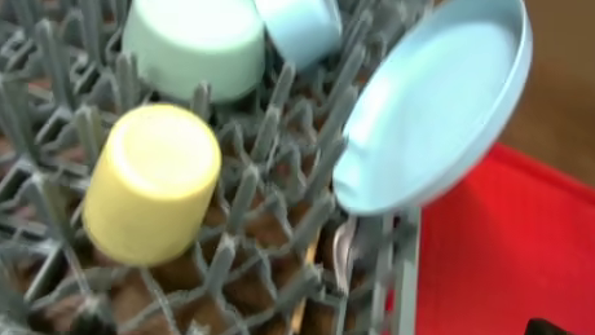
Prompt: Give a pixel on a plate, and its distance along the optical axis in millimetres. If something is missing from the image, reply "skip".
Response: (433,101), 324 millimeters

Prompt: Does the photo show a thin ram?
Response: no

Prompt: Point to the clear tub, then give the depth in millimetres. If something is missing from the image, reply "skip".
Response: skip

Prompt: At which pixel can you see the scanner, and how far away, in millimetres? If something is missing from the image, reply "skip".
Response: skip

